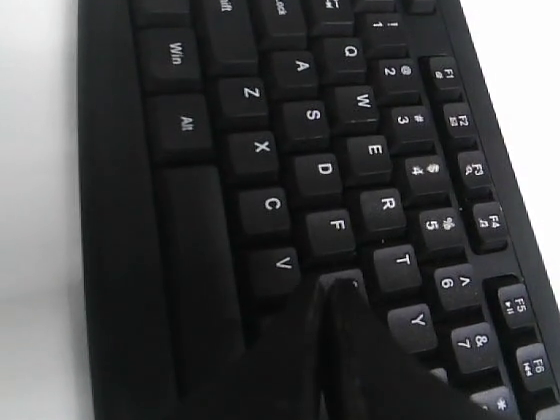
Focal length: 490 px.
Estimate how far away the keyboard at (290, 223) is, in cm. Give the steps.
Physical size ≈ 14.8 cm
Edge pixels: (82, 223), (529, 223)
Size in the image = 529 - 82 = 447 px
Depth = focal length * physical size / size in the image = 490 * 14.8 / 447 = 16.2 cm
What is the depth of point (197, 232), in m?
0.143
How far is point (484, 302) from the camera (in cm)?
16.3
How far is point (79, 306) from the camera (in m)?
0.144
